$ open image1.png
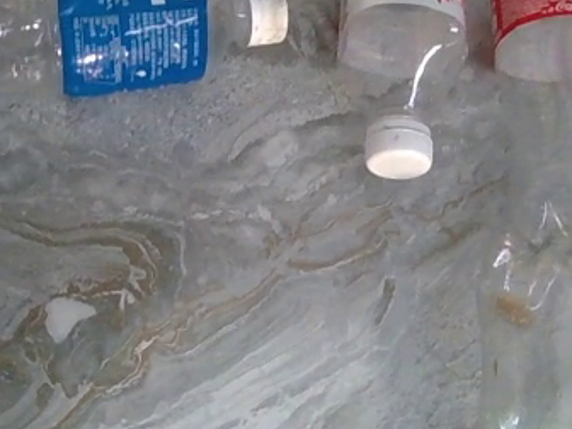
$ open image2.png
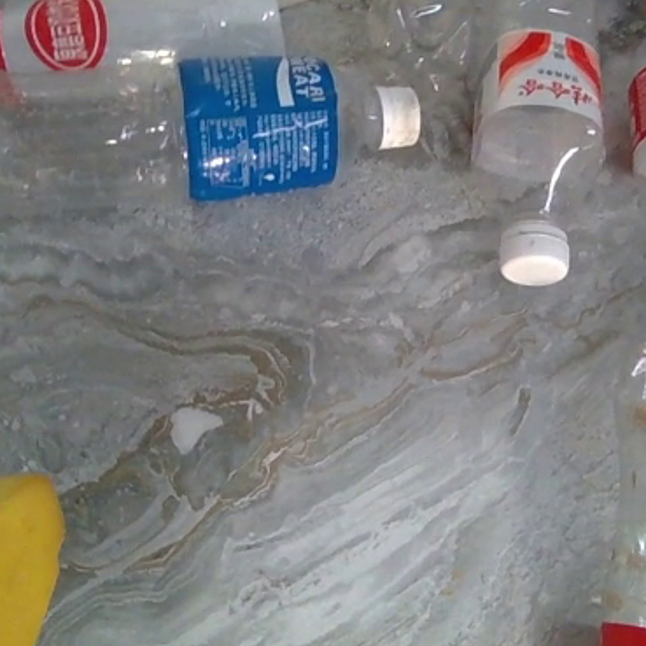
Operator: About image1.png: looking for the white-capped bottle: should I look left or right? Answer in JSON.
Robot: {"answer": "right"}
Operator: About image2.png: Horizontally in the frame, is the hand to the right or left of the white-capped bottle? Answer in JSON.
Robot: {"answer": "left"}
